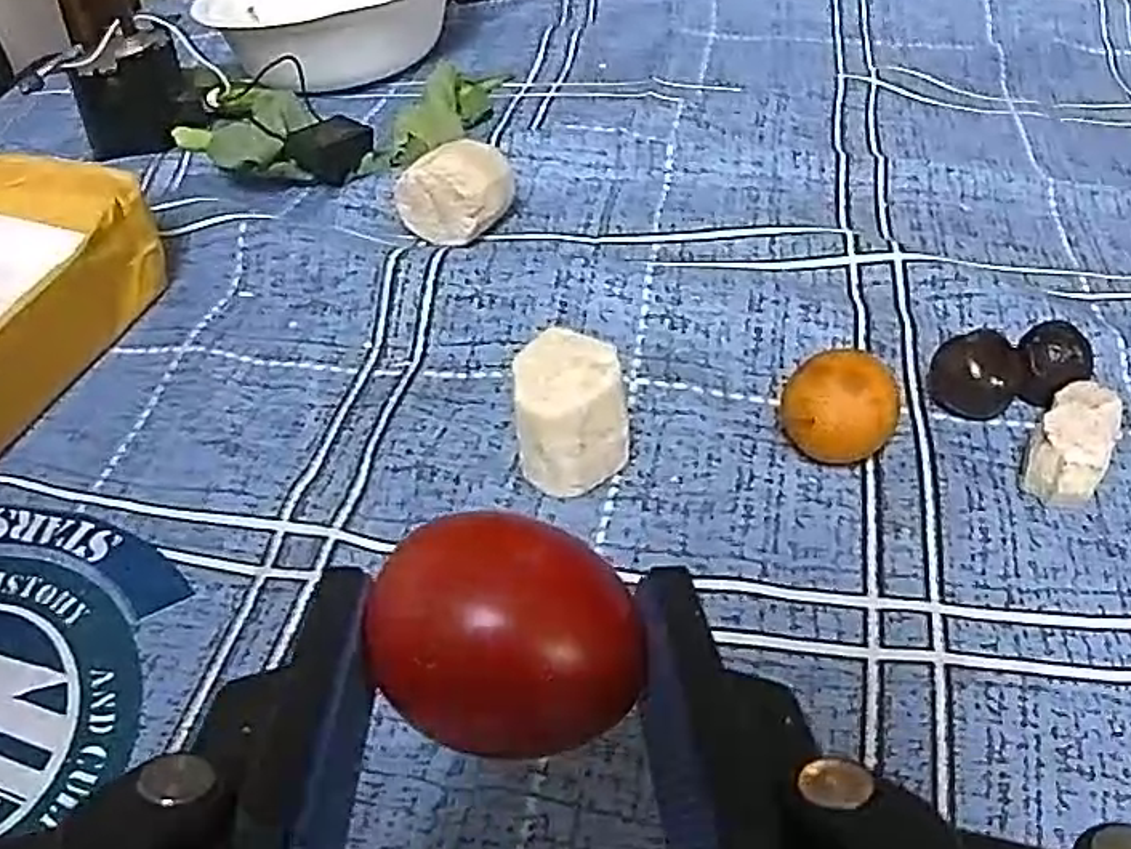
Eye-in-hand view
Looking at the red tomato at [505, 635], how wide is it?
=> about 1.2 inches
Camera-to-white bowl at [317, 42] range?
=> about 18.0 inches
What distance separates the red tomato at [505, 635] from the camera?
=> about 4.0 inches
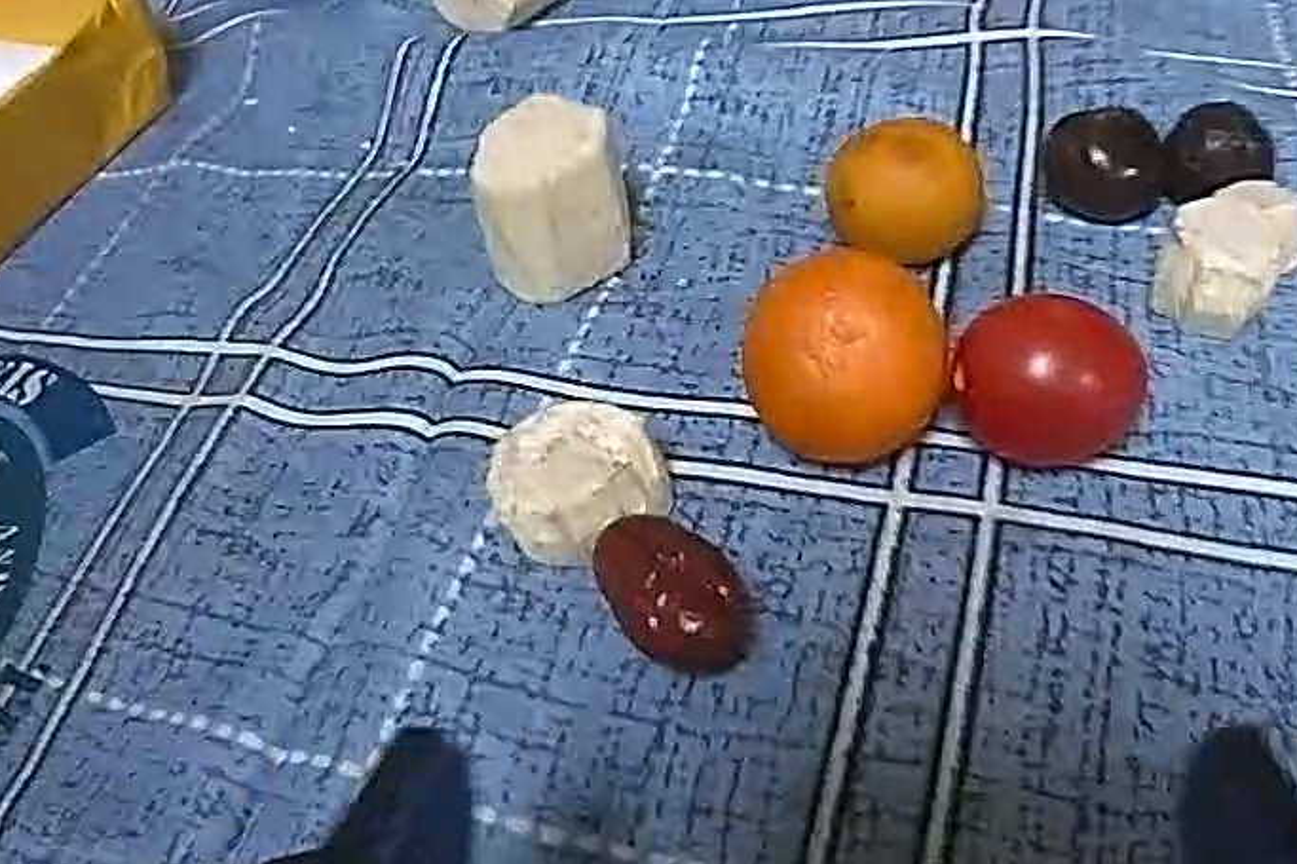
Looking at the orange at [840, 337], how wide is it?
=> about 1.3 inches
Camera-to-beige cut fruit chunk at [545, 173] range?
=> about 8.7 inches
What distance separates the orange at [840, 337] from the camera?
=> about 7.4 inches
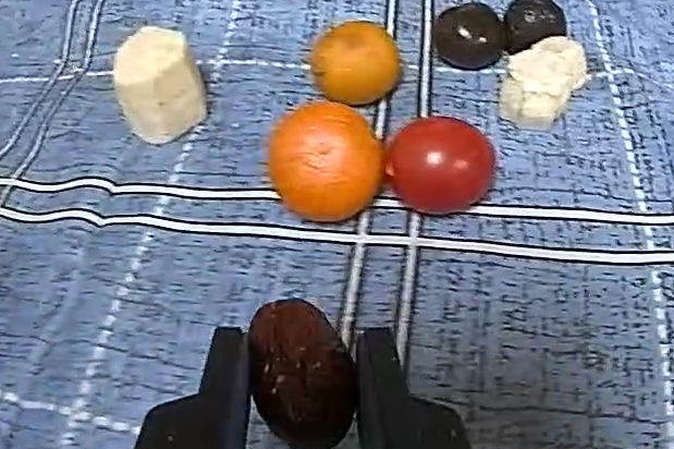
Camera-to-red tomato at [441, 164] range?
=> about 7.4 inches
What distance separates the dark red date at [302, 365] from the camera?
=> about 4.4 inches
